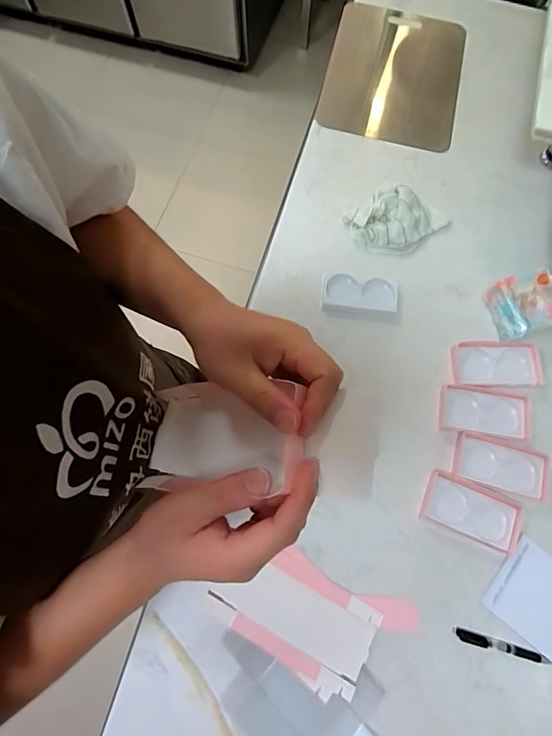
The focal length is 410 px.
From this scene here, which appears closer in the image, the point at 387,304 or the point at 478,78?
the point at 387,304

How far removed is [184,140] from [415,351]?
197.0cm

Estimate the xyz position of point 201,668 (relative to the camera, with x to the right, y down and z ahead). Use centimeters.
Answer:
(-10.8, 43.4, 58.6)

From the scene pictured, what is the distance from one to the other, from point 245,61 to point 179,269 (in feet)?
7.277

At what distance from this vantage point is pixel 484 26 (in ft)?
3.435

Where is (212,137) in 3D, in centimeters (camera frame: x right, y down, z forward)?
(-34.0, -122.7, 216.0)

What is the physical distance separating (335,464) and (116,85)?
7.339 ft

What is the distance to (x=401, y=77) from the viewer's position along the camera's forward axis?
1.052 m

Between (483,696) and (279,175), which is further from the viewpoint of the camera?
(279,175)

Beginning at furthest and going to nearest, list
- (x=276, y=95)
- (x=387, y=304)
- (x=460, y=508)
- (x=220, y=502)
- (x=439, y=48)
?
1. (x=276, y=95)
2. (x=439, y=48)
3. (x=387, y=304)
4. (x=460, y=508)
5. (x=220, y=502)

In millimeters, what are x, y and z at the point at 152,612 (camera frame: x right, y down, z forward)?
(-181, 357, 596)

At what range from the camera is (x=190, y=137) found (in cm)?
214.6

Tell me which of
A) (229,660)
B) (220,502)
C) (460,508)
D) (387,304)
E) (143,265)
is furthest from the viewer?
(387,304)

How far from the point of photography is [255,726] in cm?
57.0

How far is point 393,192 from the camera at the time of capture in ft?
2.644

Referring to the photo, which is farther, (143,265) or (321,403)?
(143,265)

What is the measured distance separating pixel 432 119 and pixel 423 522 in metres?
1.002

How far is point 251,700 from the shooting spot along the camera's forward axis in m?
0.577

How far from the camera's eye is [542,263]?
0.813 m

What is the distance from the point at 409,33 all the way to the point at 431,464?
104.9 cm

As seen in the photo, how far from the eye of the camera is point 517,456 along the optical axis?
0.685 meters

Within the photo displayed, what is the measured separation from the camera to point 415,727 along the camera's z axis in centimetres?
58.0

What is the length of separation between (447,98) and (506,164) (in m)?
0.269
